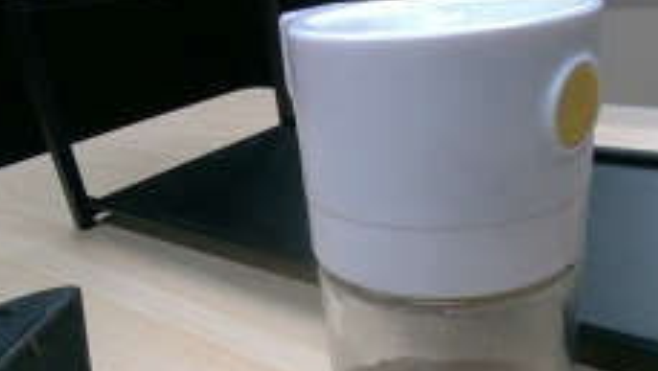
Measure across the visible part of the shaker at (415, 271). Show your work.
Actual size ≈ 5.6 cm
Edges: (320, 271), (578, 271)
Size in pixels = 578 − 320 = 258 px
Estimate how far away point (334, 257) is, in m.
0.134
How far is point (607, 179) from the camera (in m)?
0.361
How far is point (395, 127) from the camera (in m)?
0.112
